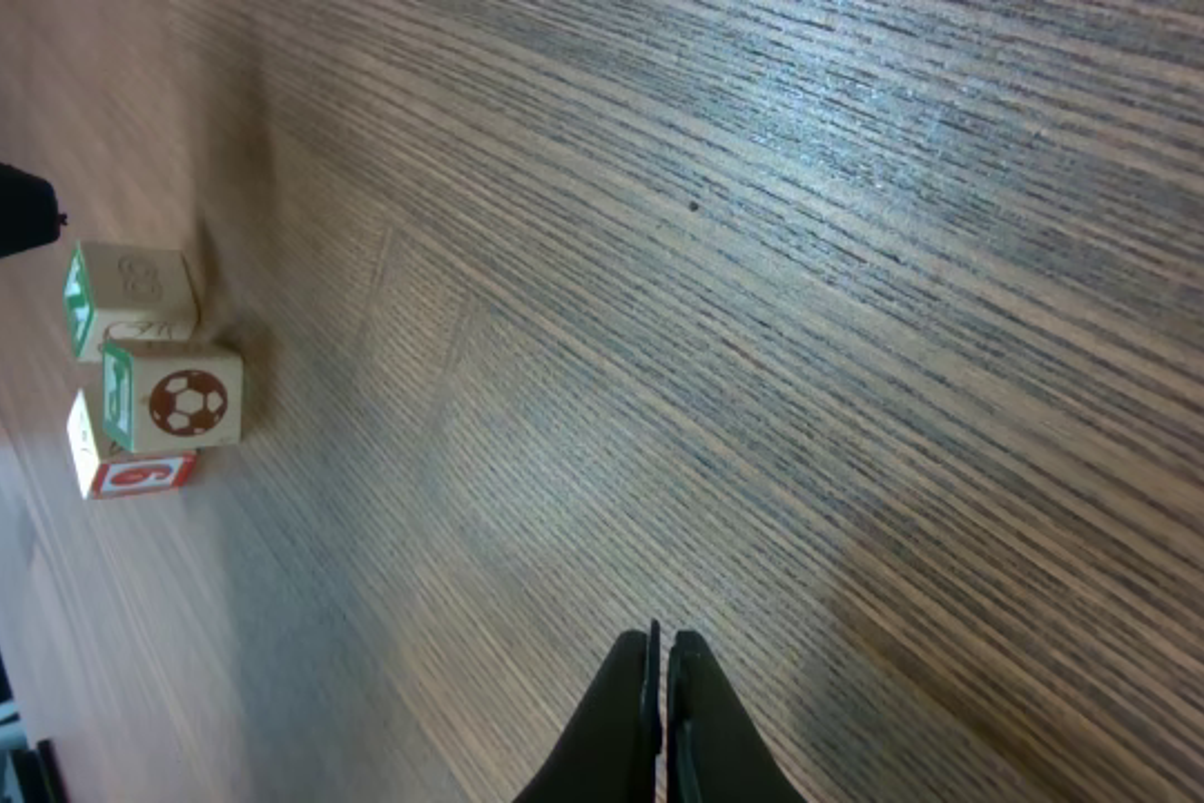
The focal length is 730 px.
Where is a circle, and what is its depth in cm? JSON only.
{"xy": [190, 393], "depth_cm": 21.8}
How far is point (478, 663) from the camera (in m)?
0.160
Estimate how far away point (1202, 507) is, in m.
0.077
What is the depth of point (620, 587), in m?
0.131
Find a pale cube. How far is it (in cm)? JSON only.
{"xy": [130, 302], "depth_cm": 23.4}
